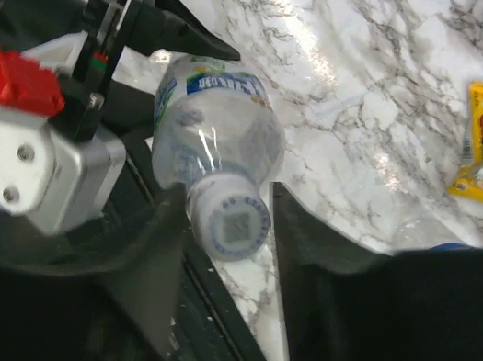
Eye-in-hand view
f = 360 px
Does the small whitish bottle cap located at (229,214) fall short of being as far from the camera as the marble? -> yes
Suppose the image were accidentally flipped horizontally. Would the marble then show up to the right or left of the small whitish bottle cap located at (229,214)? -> left
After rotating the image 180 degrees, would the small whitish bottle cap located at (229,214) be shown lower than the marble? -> no
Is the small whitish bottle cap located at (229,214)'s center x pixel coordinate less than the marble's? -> yes
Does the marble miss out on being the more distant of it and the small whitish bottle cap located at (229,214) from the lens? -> no
